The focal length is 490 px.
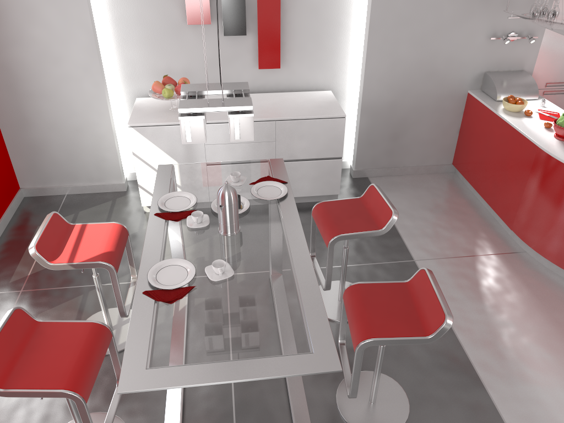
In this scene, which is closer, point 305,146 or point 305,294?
point 305,294

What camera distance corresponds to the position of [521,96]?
442cm

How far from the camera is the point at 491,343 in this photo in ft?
10.5

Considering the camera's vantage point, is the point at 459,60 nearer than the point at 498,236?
No

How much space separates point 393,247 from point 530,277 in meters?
1.04

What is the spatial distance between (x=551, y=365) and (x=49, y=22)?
14.4ft

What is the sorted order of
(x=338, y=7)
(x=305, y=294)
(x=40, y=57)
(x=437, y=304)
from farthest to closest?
(x=338, y=7), (x=40, y=57), (x=437, y=304), (x=305, y=294)

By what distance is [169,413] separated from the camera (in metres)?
2.72

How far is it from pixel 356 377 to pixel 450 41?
129 inches

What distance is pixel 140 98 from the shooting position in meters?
4.43

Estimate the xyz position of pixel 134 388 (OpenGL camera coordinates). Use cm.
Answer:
(-52, -62, -171)

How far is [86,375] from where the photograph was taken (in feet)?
6.89

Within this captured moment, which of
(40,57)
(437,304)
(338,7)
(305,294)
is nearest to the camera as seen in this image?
(305,294)

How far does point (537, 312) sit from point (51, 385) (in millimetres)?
3087

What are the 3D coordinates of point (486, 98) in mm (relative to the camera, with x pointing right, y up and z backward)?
(1873, 1031, -4472)

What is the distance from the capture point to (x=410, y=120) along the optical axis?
476cm

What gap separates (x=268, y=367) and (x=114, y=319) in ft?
6.22

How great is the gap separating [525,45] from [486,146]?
1025mm

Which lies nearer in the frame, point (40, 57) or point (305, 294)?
point (305, 294)

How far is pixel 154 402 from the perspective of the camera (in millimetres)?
2801

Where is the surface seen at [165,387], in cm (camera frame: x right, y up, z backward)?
(-41, -62, -171)

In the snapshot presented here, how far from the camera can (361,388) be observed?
2.88 metres

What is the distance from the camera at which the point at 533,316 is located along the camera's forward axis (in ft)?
11.1
